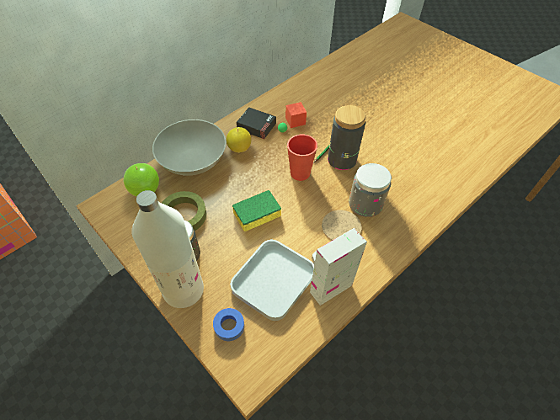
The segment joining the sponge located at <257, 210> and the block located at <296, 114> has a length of 32.9 centimeters.
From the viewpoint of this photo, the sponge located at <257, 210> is 95.9 centimeters away.
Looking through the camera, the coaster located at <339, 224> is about 97.4 centimeters away.
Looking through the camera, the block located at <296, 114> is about 114.0 centimeters away.
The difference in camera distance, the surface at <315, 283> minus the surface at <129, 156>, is -62.4 centimeters.
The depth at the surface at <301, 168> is 101.4 centimeters.
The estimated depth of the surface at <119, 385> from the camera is 149.6 centimeters.
